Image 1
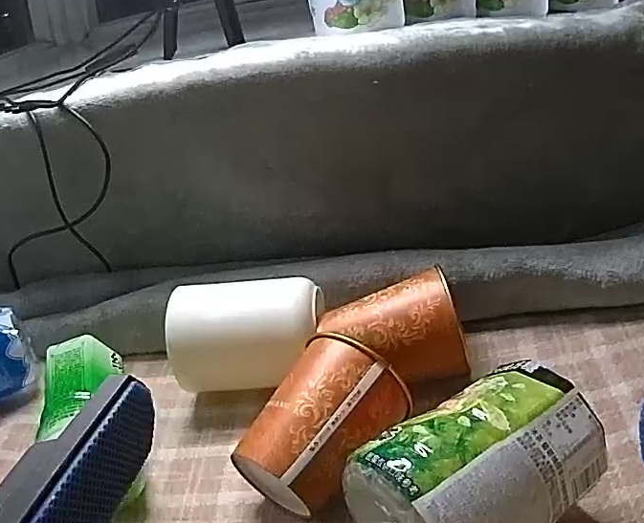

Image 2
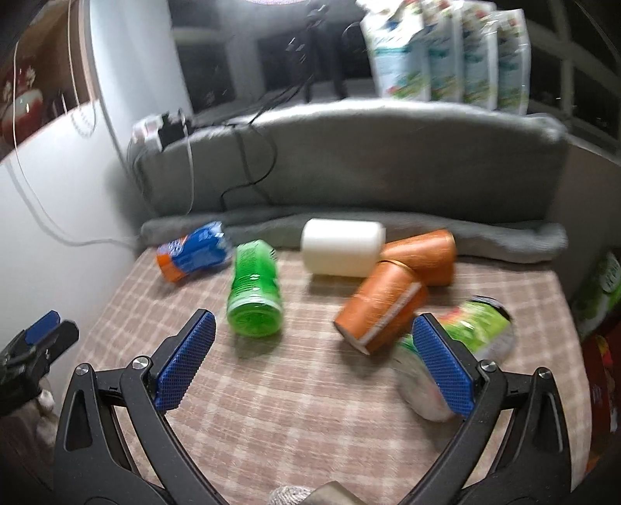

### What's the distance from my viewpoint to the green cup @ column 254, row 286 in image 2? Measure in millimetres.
251

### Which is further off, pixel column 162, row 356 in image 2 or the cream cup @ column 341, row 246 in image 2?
cream cup @ column 341, row 246 in image 2

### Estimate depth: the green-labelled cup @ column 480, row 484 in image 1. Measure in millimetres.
208

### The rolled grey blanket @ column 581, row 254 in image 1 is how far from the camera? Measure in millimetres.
383

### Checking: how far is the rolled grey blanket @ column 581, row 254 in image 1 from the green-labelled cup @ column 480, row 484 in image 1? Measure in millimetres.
231

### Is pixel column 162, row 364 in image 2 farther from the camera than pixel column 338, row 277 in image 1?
no

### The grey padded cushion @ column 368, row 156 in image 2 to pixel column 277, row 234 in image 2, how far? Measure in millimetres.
181

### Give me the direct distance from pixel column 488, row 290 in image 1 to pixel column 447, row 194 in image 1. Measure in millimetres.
77

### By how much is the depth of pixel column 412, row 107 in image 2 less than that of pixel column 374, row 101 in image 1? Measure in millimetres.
140

